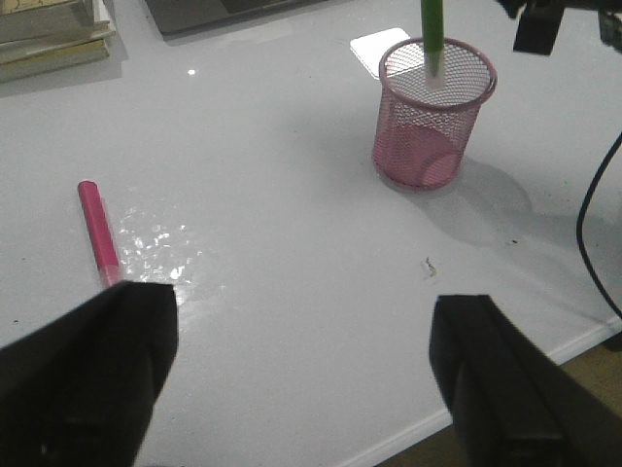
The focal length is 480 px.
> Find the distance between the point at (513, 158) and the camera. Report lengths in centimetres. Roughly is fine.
44
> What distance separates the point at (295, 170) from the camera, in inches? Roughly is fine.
17
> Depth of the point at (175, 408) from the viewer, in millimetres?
315
